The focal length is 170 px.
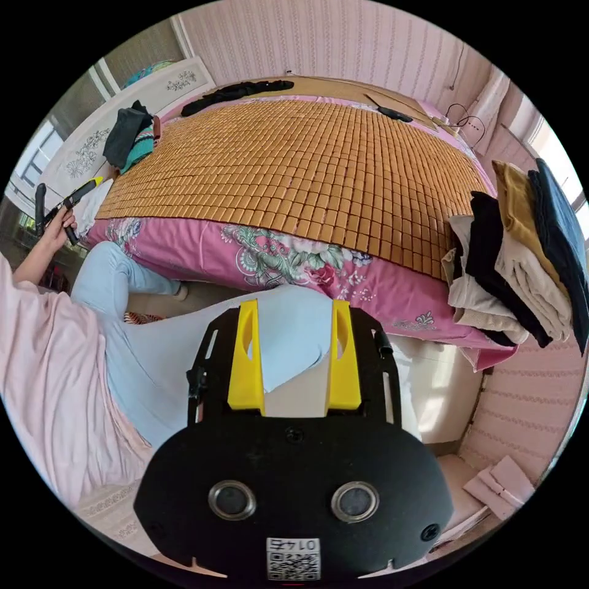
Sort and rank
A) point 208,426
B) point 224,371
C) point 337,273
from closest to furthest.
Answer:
point 208,426 → point 224,371 → point 337,273

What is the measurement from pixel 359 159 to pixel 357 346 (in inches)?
19.45

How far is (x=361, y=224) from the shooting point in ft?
0.996

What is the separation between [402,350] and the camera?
75.7 cm

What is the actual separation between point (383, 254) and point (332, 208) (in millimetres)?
134

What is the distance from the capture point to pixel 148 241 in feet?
1.142

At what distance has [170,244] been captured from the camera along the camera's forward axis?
0.336 meters

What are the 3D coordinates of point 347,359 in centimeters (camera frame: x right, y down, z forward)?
(2.3, 2.6, 7.4)

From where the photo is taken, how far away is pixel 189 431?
0.042 metres

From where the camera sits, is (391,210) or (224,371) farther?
(391,210)

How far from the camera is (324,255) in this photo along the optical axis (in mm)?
296

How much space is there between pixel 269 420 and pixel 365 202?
1.299 feet

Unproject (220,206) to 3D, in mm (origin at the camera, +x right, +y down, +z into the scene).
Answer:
(-168, -211, 329)

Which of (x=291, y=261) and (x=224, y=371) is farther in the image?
(x=291, y=261)

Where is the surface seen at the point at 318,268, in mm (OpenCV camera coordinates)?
(37, -57, 292)

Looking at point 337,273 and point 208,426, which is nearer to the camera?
point 208,426

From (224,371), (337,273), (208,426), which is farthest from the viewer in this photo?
(337,273)

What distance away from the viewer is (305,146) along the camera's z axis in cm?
36.9

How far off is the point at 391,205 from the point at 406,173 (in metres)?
0.164

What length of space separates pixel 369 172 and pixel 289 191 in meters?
0.210

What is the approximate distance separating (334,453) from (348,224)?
0.341 metres

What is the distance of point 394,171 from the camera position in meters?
0.335

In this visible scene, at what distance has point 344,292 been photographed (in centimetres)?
30.1
